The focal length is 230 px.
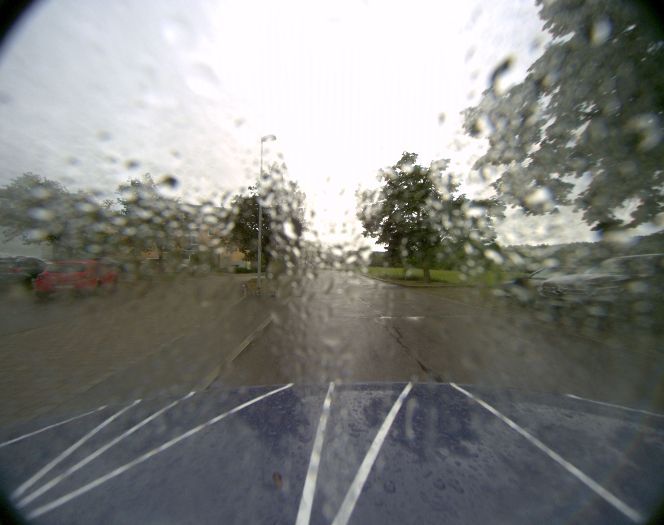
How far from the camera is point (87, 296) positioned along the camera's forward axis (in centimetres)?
1030

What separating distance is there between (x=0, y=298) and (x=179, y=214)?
983 cm

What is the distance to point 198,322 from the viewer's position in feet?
21.6

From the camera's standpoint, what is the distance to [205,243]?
35860mm

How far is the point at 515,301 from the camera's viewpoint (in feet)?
25.9

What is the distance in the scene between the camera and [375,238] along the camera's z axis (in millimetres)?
19444

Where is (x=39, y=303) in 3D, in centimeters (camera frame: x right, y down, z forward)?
(-1119, 145, 888)

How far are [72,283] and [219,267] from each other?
2408cm

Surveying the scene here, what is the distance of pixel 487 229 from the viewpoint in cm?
1404

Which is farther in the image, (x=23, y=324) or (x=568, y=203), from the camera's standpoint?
(x=23, y=324)

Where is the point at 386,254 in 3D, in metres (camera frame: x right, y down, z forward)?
(4.64, -0.95, 20.30)

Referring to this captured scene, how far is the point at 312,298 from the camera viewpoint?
11324 millimetres

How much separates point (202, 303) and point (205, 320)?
112 inches

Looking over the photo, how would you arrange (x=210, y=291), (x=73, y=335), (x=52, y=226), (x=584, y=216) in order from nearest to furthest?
1. (x=73, y=335)
2. (x=584, y=216)
3. (x=210, y=291)
4. (x=52, y=226)

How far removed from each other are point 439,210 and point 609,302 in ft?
41.4

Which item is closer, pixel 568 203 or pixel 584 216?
pixel 568 203

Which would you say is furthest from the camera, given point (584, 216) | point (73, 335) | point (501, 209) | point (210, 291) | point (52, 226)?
point (52, 226)

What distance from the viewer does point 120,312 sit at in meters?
7.59

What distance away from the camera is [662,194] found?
6080 millimetres

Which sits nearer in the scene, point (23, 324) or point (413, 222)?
point (23, 324)

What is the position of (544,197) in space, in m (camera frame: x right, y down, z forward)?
(5.42, -1.74, 5.98)

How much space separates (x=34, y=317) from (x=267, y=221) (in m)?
9.48

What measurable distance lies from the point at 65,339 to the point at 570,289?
11.4 m
